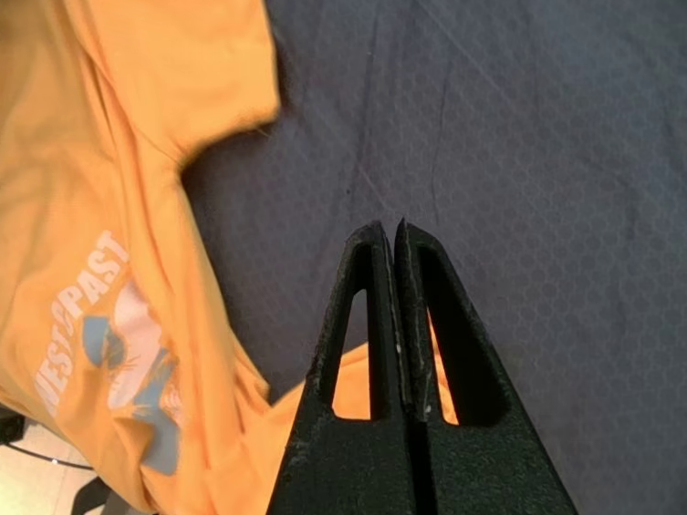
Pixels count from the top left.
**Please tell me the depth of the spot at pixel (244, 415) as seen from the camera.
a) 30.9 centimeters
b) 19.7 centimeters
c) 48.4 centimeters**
a)

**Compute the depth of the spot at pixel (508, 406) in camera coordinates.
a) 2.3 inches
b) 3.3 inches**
b)

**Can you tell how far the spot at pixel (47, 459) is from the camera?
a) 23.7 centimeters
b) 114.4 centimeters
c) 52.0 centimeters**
b)

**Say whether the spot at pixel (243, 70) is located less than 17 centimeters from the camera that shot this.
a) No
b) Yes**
a)

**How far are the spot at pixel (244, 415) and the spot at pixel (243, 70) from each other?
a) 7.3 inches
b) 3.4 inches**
a)

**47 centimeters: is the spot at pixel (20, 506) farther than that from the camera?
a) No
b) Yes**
b)

